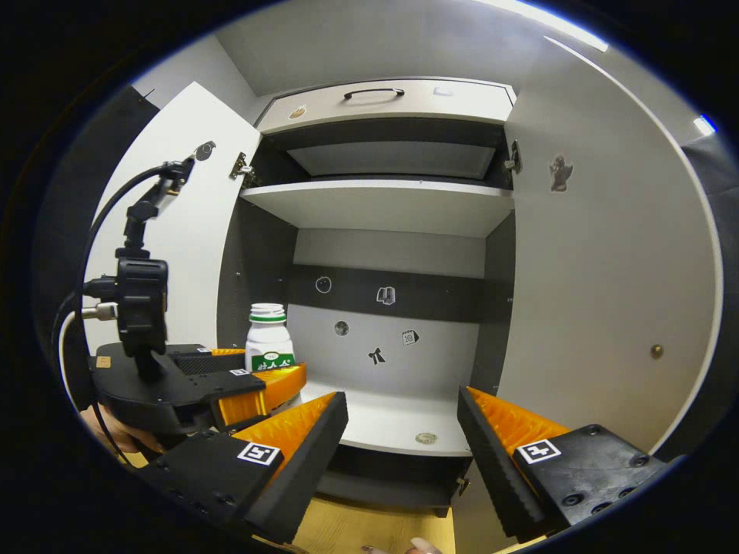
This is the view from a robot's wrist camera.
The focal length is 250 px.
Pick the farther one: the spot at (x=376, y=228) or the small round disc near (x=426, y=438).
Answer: the spot at (x=376, y=228)
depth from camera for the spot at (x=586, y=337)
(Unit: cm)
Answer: around 11.5 cm
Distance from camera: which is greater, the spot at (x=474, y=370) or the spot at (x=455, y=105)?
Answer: the spot at (x=474, y=370)
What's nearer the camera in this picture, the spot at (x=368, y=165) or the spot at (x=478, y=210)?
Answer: the spot at (x=478, y=210)
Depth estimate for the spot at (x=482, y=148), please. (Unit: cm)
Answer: around 40.0 cm
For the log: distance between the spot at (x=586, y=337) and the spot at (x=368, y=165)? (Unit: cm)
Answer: around 60.5 cm
